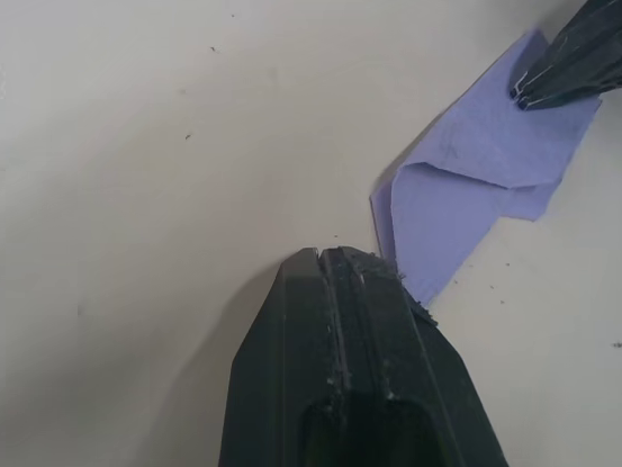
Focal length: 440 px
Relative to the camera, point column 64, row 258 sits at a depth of 84 mm.
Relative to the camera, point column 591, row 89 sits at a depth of 155 mm.
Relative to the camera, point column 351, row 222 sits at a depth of 109 mm.
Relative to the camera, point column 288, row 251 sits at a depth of 101 mm.
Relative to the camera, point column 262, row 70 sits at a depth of 117 mm.
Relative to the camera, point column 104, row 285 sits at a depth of 85 mm.
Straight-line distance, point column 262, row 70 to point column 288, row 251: 50 mm.
